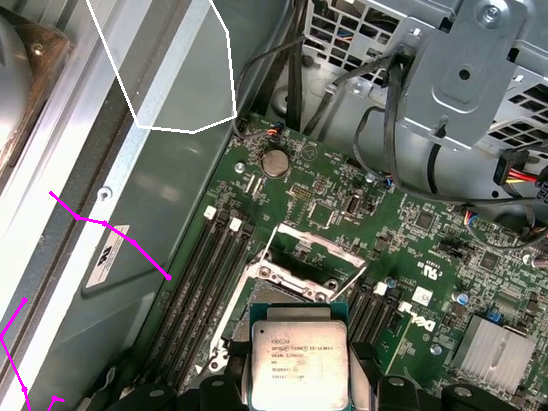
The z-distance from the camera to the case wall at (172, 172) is 18.3 centimetres.
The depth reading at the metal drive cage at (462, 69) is 18.0 centimetres.
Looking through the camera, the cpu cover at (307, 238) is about 25.7 centimetres away.
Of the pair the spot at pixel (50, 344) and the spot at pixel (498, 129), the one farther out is the spot at pixel (498, 129).
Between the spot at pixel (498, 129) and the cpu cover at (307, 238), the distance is 16.3 centimetres.
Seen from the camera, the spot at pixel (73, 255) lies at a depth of 11.4 centimetres.
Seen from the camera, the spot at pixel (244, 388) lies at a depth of 12.0 centimetres.
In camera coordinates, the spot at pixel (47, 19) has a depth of 29.1 centimetres.
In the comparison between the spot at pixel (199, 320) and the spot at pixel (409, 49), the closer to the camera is the spot at pixel (409, 49).
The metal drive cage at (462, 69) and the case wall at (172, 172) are 16.6 centimetres apart.
